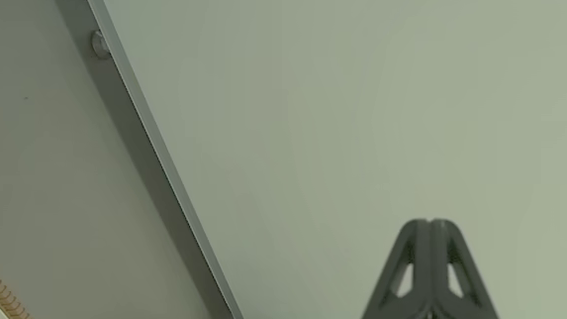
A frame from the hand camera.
is the camera less than 900 mm away from the surface at [494, 226]
A) No B) Yes
B

What's the camera's distance to the surface at [557, 129]?
A) 188 mm B) 531 mm C) 112 mm D) 316 mm
B

Which of the surface at [95, 252] and the surface at [196, 18] is at the greater distance from the camera?
A) the surface at [196, 18] B) the surface at [95, 252]
B

Depth ordering question: the surface at [27, 241] in front of the surface at [316, 261] relative to the camera?
A) No B) Yes
B

Find the depth of the surface at [351, 171].
A) 96 mm B) 182 mm C) 348 mm D) 665 mm
D

